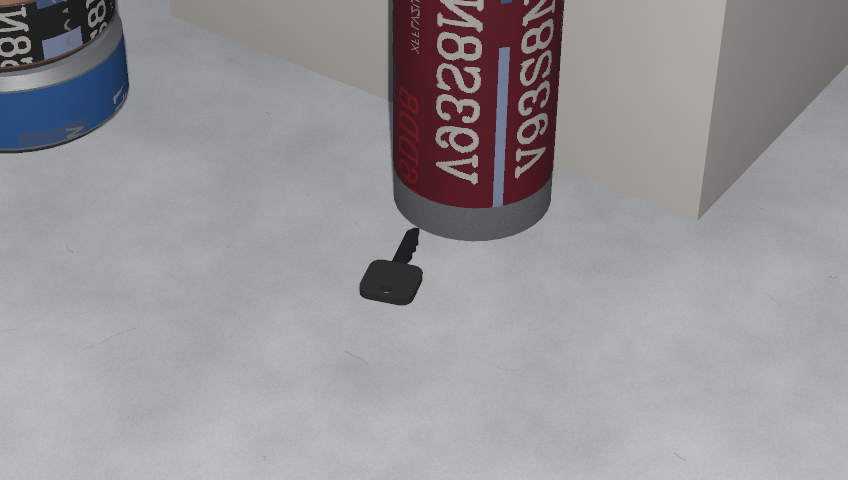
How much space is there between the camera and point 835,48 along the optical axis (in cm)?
70.4

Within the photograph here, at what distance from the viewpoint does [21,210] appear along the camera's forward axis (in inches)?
25.16

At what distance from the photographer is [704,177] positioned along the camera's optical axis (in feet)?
2.056

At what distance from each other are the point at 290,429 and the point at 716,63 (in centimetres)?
19.5

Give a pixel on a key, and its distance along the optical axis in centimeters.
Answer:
(394, 275), 60.5 centimeters

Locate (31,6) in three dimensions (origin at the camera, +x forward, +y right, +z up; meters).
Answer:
(0.633, -0.145, 0.086)

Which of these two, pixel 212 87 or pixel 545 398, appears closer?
pixel 545 398

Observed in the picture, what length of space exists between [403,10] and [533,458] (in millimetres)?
160

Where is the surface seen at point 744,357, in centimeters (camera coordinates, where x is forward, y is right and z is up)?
(57.7, 10.8, -4.0)

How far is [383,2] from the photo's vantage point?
67.5cm

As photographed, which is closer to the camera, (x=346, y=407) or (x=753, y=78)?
(x=346, y=407)

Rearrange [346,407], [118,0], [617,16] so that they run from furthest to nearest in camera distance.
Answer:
1. [118,0]
2. [617,16]
3. [346,407]

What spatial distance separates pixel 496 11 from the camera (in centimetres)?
56.8

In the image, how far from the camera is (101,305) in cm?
59.5

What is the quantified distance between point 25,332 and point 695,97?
24.8cm

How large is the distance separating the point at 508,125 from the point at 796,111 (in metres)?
0.153

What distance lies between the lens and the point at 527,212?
0.627 metres

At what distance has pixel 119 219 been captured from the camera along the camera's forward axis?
635 millimetres
